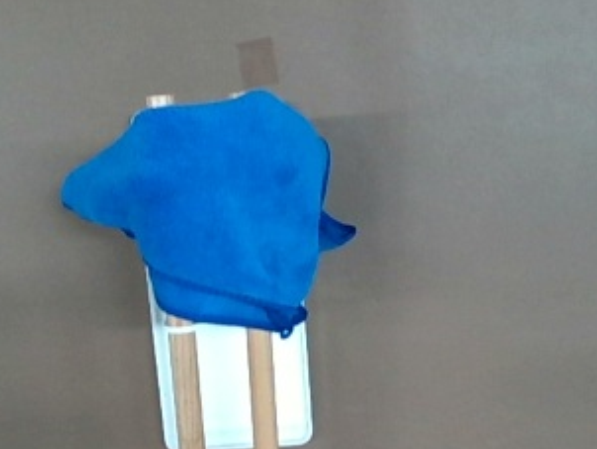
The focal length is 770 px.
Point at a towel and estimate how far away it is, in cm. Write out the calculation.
Position in the image: (214, 186)
Edges: (139, 113), (309, 290)
Span in the image = sqrt((309 - 139)^2 + (290 - 113)^2) = 245 px
True span ≈ 13.0 cm
Depth = focal length * true span / span in the image = 770 * 13.0 / 245 = 40.9 cm
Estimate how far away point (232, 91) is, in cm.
50.5
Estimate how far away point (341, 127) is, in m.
0.510
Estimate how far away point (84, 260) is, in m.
0.527
